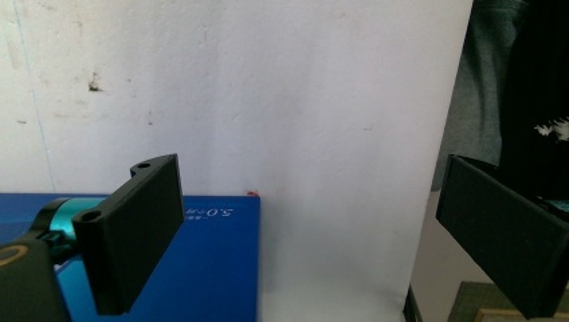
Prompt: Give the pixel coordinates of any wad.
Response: Can't see any wad.

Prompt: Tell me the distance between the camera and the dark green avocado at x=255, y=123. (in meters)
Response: Dark green avocado not visible.

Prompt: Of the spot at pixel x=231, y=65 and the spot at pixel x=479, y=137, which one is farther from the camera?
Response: spot at pixel x=479, y=137

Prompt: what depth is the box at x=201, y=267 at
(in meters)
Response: 0.152

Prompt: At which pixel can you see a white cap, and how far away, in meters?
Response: Not in the image.

